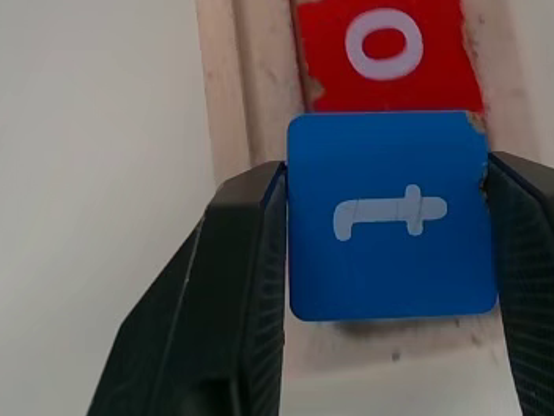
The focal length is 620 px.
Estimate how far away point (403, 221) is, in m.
0.093
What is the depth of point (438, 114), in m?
0.096
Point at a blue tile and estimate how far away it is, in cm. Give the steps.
Position in the image: (387, 211)
Edge pixels: (387, 113), (394, 316)
Size in the image = √((394 − 387)² + (316 − 113)²) = 203 px
Real size ≈ 3.1 cm
Distance from the camera = focal length × real size / size in the image = 620 × 3.1 / 203 = 9.5 cm
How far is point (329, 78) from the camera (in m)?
0.110
